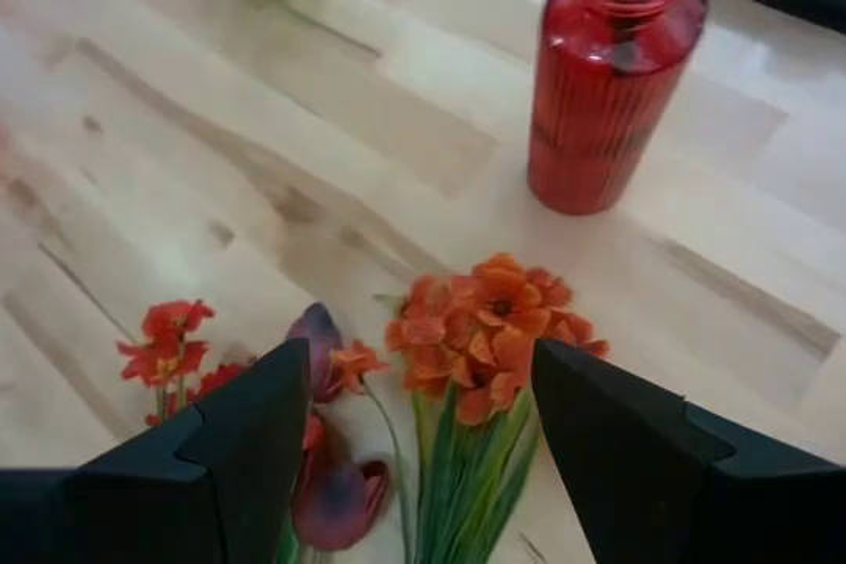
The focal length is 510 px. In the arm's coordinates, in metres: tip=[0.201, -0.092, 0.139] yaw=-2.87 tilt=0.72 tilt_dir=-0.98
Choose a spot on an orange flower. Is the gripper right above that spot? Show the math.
Orange flower: at (511, 307)
Going straight down, the gripper lands at: (478, 399)
Gap right in the picture ≈ 0.015 m
Gap up in the picture ≈ 0.035 m
Picture right, in the arm's axes = (cos(yaw), sin(yaw)) = (cos(-2.87), sin(-2.87)) = (-0.963, -0.268)
Picture up, in the arm's axes = (-sin(yaw), cos(yaw)) = (0.268, -0.963)
Move = gap right × picture right + gap up × picture up = 0.015 × (-0.963, -0.268) + 0.035 × (0.268, -0.963) = (-0.005, -0.038) m
Goal = tip + move = (0.201, -0.092) + (-0.005, -0.038) = (0.196, -0.130) m
Length of the move = √((-0.005)² + (-0.038)²) = 0.038 m
Lined up (within 0.02 m)? 0.038 ≥ 0.02, so no
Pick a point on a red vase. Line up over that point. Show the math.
Red vase: at (616, 46)
Going straight down, the gripper lands at: (478, 399)
Gap right in the picture ≈ 0.055 m
Gap up in the picture ≈ 0.103 m
Picture right, in the arm's axes = (cos(yaw), sin(yaw)) = (cos(-2.87), sin(-2.87)) = (-0.963, -0.268)
Picture up, in the arm's axes = (-sin(yaw), cos(yaw)) = (0.268, -0.963)
Move = gap right × picture right + gap up × picture up = 0.055 × (-0.963, -0.268) + 0.103 × (0.268, -0.963) = (-0.025, -0.114) m
Goal = tip + move = (0.201, -0.092) + (-0.025, -0.114) = (0.176, -0.206) m
Length of the move = √((-0.025)² + (-0.114)²) = 0.117 m
Lined up before the move (within 0.02 m)? 0.117 ≥ 0.02, so no
